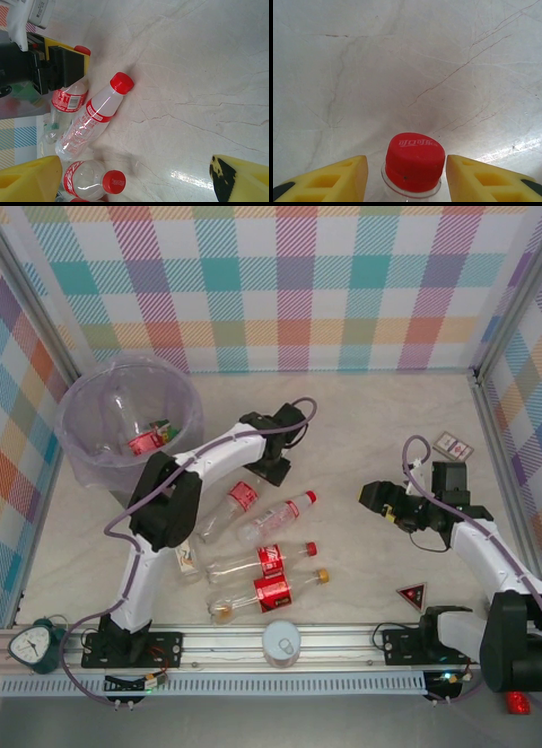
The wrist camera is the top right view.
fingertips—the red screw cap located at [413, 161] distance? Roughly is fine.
1 centimetre
